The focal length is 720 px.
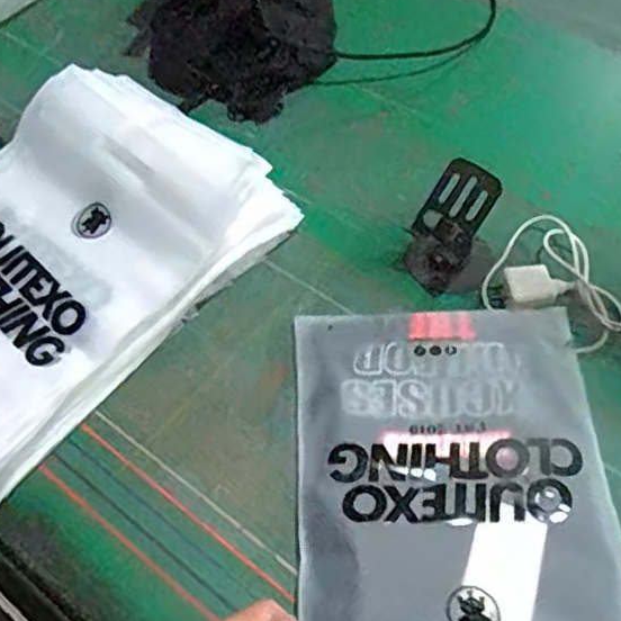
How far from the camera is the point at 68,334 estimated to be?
0.64 meters

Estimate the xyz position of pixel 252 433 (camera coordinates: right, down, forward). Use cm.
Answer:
(-4.9, 10.4, 61.1)

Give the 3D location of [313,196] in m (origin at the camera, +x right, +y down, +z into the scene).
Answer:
(0.003, -0.121, 0.762)

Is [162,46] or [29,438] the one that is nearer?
[29,438]

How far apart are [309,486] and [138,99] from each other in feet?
1.46

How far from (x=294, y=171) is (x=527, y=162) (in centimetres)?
25.4

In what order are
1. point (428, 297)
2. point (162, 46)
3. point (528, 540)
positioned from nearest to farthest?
1. point (528, 540)
2. point (428, 297)
3. point (162, 46)

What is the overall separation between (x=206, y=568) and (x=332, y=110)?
544mm

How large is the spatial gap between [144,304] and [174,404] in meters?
0.09

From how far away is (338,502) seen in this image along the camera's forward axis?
55.6 cm

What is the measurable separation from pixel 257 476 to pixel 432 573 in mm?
159

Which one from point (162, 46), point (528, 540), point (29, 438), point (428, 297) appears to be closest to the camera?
point (528, 540)

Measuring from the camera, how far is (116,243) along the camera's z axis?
2.236 ft

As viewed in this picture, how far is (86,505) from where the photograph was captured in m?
0.59

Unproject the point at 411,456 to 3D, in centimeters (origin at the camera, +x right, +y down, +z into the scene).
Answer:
(8.0, 11.6, 57.2)

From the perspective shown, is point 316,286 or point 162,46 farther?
point 162,46

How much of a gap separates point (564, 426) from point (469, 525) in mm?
116

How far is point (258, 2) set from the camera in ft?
2.87

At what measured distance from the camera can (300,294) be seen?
69.5cm

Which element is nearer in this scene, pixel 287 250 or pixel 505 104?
pixel 287 250

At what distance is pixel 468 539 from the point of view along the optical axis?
0.53m

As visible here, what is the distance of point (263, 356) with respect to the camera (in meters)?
0.65

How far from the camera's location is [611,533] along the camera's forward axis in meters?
0.53
